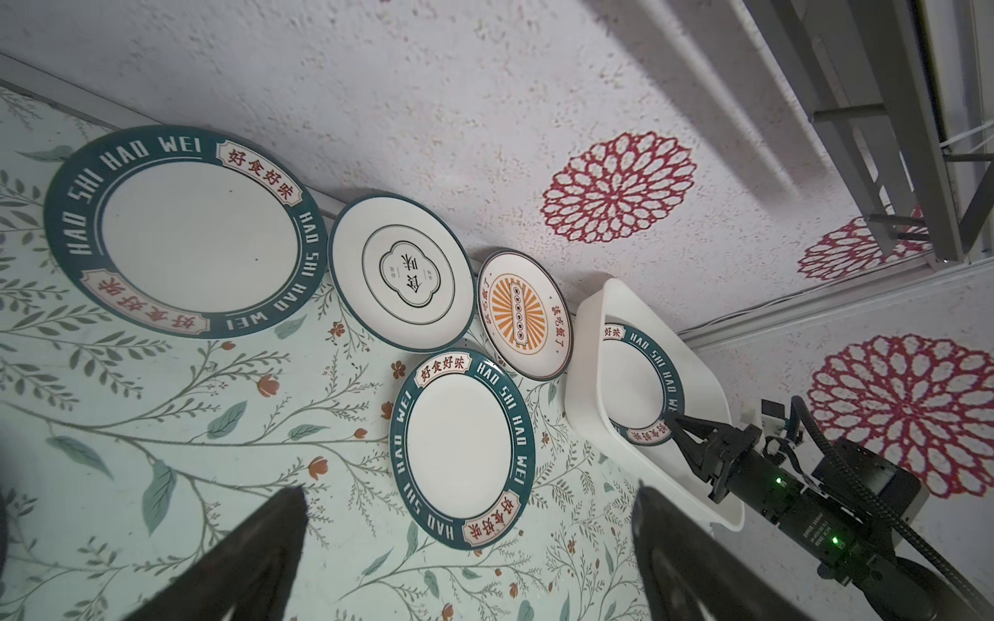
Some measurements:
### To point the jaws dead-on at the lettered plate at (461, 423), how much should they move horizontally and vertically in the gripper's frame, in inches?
Move 0.1 inches to the left and 7.4 inches down.

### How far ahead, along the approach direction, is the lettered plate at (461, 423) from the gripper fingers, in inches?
About 8.8 inches, forward only.

